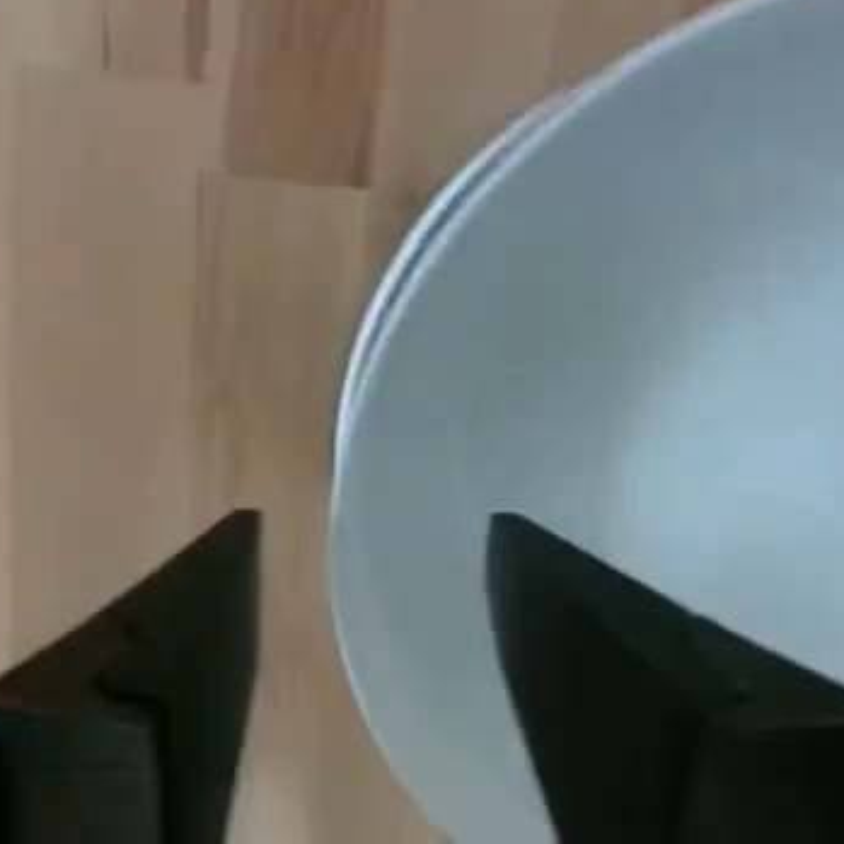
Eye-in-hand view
Q1. How far must I push the gripper forward so the fingertips line up with the white bowl @ (724, 356) in centimeters? No need to be exact. Spell it out.
A1. nine centimetres

Q2. From the jaws, how far left or right is the white bowl @ (724, 356) in centimeters? No need to be exact. Spell it out.
A2. right nine centimetres

